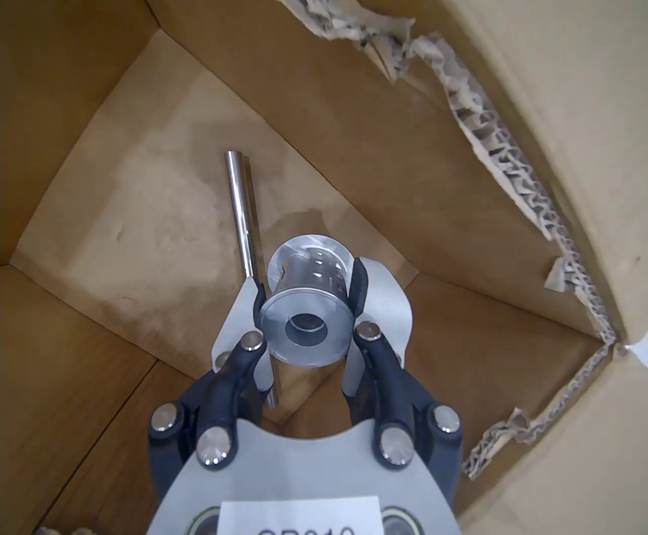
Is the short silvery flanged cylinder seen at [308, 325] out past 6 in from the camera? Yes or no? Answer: no
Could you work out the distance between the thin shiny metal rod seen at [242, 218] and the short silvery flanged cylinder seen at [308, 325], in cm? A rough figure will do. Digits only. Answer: 12
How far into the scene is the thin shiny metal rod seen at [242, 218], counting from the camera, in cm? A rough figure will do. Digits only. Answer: 19
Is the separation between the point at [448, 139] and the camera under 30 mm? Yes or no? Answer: no
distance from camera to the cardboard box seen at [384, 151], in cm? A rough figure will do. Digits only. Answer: 11
